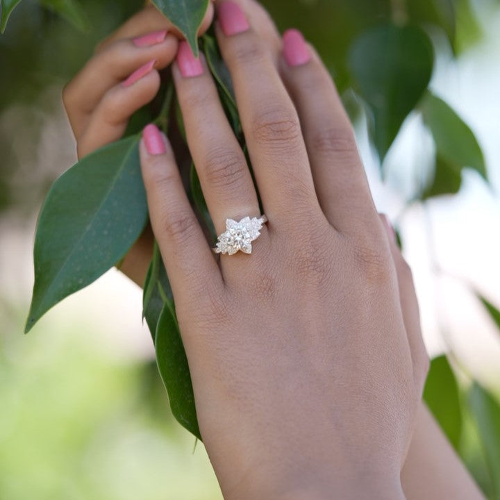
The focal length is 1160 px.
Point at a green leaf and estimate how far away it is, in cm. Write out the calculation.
Pixel: (87, 223)
Opposite edges: (26, 330), (137, 137)
Apparent span = sqrt((137 - 26)^2 + (330 - 137)^2) = 223 px
Real span: about 7.3 cm
Depth = focal length * real span / apparent span = 1160 * 7.3 / 223 = 38.0 cm
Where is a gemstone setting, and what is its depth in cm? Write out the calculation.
Pixel: (239, 235)
Opposite edges: (215, 252), (267, 217)
Apparent span = sqrt((267 - 215)^2 + (252 - 217)^2) = 63 px
Real span: about 2.0 cm
Depth = focal length * real span / apparent span = 1160 * 2.0 / 63 = 36.8 cm
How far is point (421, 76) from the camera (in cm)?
44.4
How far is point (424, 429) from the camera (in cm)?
46.1
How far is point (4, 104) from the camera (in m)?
0.529
